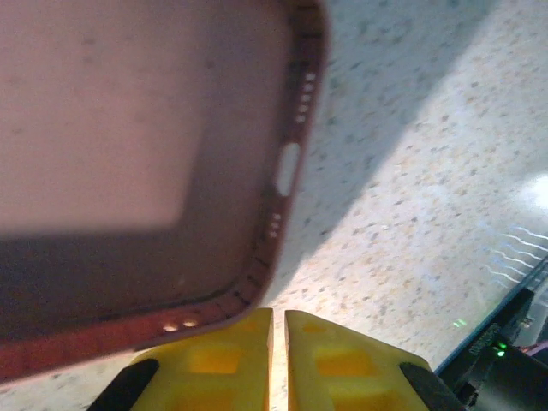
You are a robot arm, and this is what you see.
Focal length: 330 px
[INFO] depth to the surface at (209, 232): 76 millimeters
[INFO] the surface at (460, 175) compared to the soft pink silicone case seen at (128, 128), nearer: The soft pink silicone case seen at (128, 128)
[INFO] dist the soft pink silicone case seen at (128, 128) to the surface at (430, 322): 198 millimeters
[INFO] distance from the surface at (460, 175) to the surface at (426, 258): 41 millimeters
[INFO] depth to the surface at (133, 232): 65 millimeters
